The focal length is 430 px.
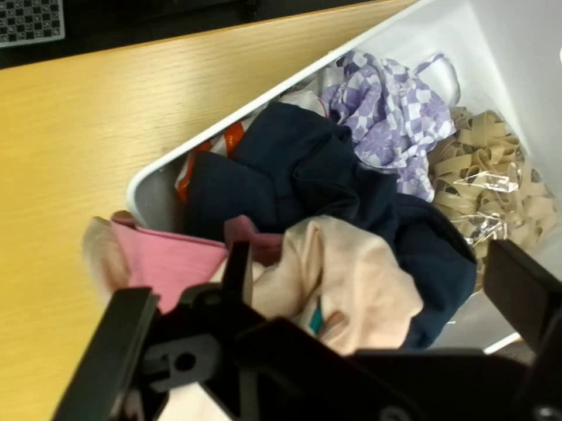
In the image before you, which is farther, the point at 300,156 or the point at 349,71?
the point at 349,71

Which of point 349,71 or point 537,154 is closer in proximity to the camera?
point 349,71

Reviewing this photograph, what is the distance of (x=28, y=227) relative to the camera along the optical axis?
1.574 feet

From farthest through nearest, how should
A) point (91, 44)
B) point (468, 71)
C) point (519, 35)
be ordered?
point (91, 44)
point (468, 71)
point (519, 35)

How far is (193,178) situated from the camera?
336 millimetres

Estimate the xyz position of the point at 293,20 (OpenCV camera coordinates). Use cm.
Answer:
(1.3, -19.8, 44.7)

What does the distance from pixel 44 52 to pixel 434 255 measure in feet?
3.835

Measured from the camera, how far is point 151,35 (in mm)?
1119

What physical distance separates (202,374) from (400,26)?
444 millimetres

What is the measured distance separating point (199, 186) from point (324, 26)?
0.238 m

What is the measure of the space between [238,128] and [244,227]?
97 millimetres

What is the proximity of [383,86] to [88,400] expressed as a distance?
1.178ft

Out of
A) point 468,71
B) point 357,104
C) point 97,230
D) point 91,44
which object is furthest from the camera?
point 91,44

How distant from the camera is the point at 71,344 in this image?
1.711 ft

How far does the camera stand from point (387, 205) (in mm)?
336

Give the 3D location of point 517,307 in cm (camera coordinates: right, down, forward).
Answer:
(7.5, 3.1, 13.3)

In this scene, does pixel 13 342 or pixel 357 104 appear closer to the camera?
pixel 357 104

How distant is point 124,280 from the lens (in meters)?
0.300

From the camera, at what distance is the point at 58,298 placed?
19.84 inches

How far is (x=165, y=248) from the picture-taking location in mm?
274

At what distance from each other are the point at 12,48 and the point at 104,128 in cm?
93.5

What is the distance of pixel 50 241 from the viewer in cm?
48.6

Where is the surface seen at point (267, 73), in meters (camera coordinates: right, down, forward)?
(-0.014, -0.145, 0.457)
